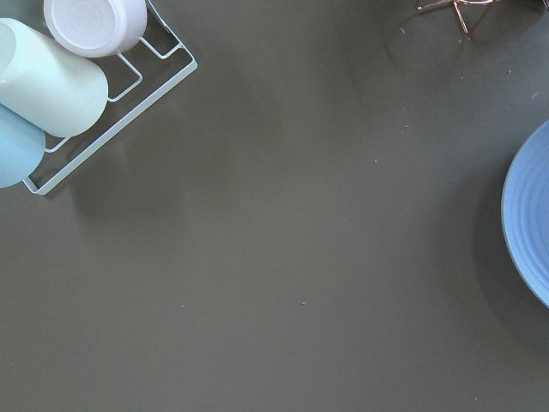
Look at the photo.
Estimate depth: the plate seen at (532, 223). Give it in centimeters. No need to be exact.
Around 39 cm.
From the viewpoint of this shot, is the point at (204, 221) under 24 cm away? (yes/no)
No
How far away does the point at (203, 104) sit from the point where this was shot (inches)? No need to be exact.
The point at (203, 104) sits about 17 in away.
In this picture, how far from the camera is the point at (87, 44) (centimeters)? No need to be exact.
It's roughly 30 cm from the lens.
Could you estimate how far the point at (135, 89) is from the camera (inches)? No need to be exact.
The point at (135, 89) sits about 18 in away.
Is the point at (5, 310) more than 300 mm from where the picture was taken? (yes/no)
Yes
